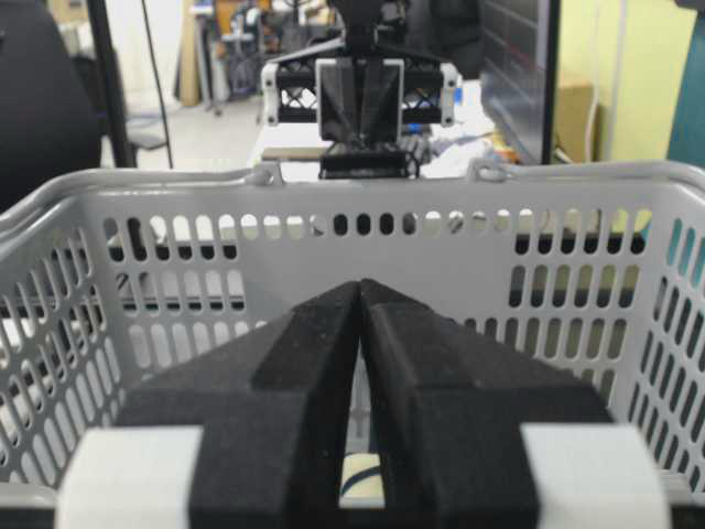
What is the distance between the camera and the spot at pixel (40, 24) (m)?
Approximately 1.434 m.

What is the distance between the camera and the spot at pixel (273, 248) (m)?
Approximately 0.470 m.

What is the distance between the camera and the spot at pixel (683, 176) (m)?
Approximately 0.433 m.

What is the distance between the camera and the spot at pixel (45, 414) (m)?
Approximately 0.402 m.

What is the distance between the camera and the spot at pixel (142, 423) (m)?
Approximately 0.081 m.

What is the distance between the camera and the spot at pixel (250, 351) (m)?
Approximately 0.103 m.

